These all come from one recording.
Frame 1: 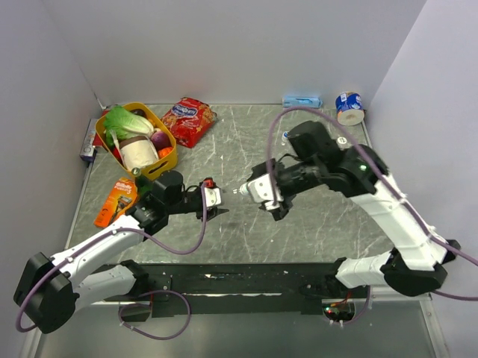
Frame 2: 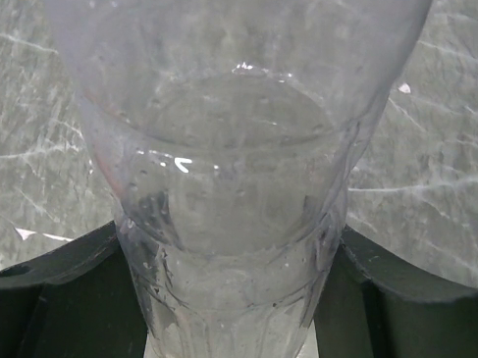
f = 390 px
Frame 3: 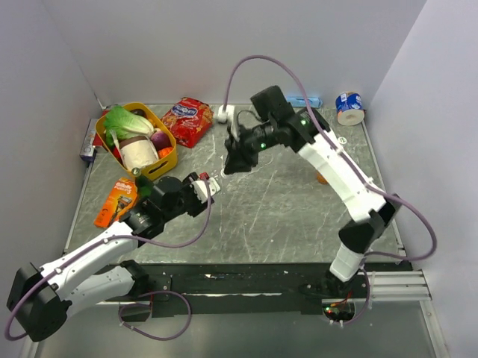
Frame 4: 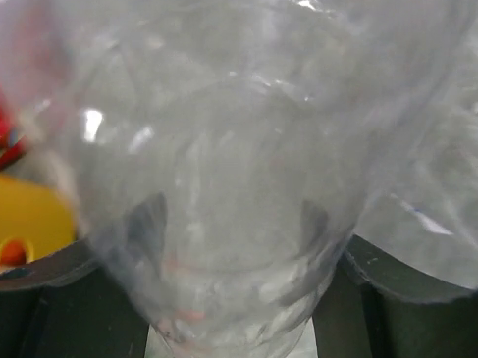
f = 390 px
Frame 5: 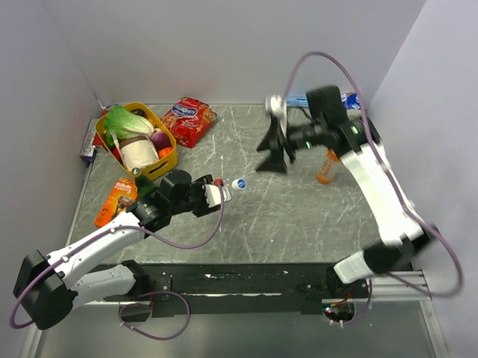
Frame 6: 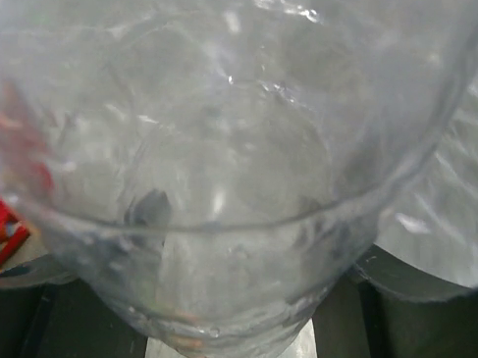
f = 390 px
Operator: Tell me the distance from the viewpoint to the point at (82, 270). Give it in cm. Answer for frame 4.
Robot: 8.5
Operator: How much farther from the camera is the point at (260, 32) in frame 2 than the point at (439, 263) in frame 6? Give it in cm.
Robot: 5.7
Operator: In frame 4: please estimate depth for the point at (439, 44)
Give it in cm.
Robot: 27.7
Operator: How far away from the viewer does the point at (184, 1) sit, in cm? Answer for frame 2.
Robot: 32.8
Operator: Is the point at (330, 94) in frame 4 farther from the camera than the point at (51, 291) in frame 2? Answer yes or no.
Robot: Yes
